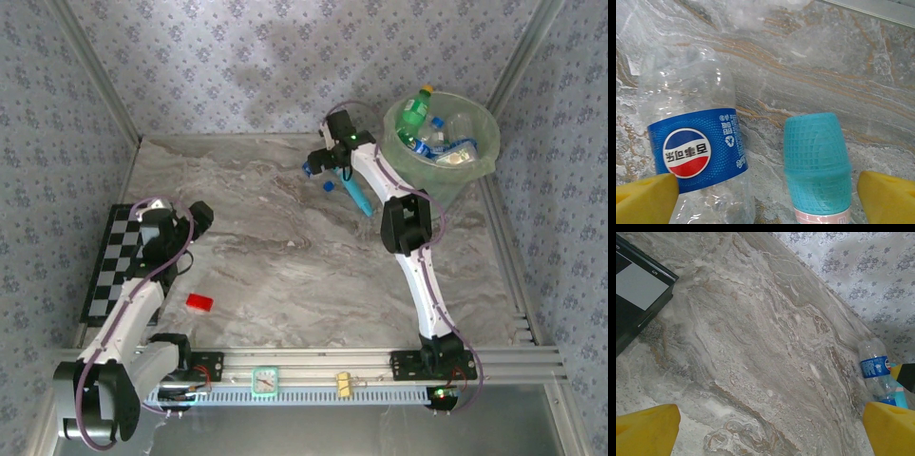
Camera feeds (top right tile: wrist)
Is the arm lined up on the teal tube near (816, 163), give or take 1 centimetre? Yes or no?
No.
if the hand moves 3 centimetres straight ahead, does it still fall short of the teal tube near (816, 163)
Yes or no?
No.
